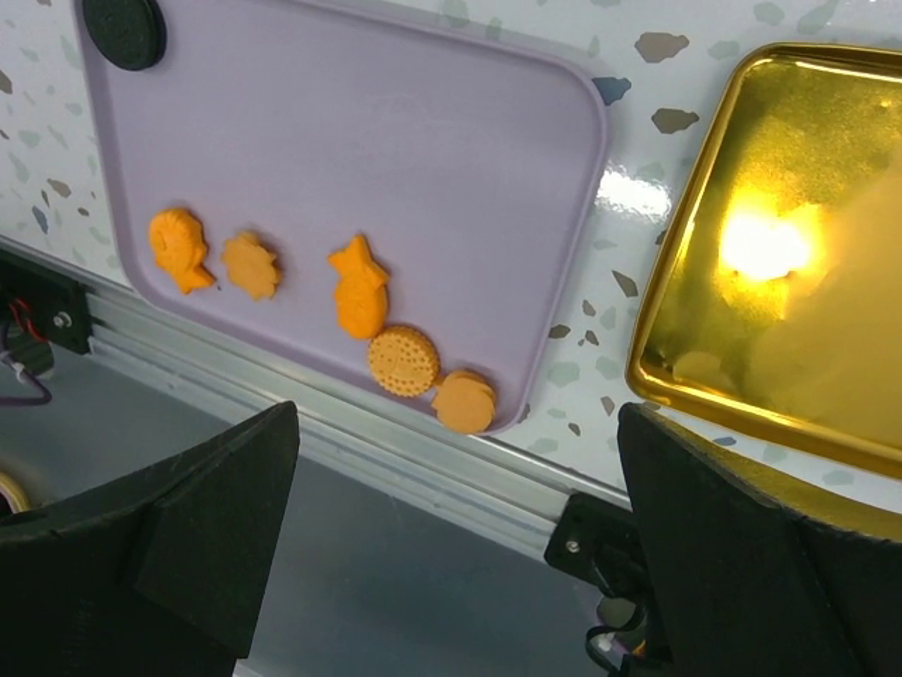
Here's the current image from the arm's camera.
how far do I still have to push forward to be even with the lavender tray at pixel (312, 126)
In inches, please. It's 8.1 inches.
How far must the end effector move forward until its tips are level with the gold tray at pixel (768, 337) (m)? Approximately 0.097 meters.
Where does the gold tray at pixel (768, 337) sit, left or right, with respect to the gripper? right
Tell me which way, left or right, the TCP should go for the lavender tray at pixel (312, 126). Should be left.
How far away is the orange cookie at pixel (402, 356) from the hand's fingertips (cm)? It measures 20.0 centimeters.
